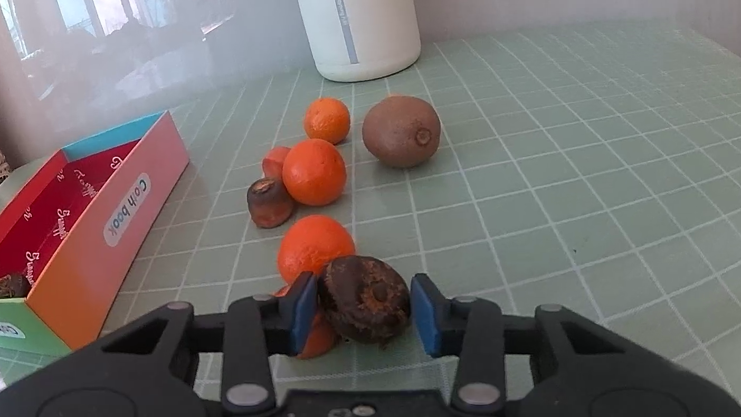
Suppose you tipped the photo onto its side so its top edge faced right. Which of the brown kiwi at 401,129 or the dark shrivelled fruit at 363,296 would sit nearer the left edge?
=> The dark shrivelled fruit
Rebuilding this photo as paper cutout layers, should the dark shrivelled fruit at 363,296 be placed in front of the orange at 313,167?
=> Yes
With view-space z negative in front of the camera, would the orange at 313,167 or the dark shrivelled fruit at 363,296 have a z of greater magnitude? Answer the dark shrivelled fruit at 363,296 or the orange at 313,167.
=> The orange
